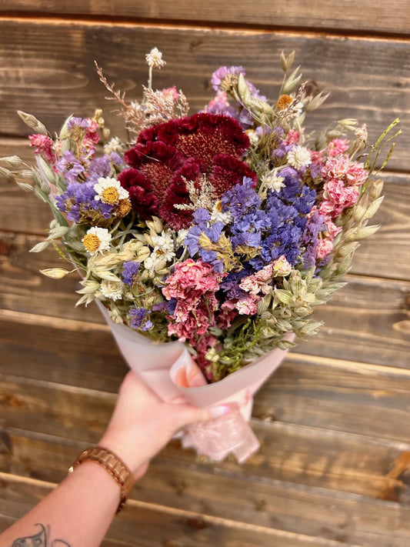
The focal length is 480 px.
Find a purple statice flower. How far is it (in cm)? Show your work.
Position in the image: (81, 202)
Edges: (57, 196), (113, 210)
Apparent size = sqrt((113 - 57)^2 + (210 - 196)^2) = 58 px
True size: about 6.5 cm
Depth = focal length * true size / apparent size = 480 * 6.5 / 58 = 53.8 cm
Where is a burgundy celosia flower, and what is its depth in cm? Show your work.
Position in the image: (185, 164)
Edges: (131, 195), (243, 133)
Apparent size = sqrt((243 - 131)^2 + (195 - 133)^2) = 128 px
True size: about 15.0 cm
Depth = focal length * true size / apparent size = 480 * 15.0 / 128 = 56.2 cm
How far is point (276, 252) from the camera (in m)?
0.528
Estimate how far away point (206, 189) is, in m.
0.540
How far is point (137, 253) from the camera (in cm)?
55.4
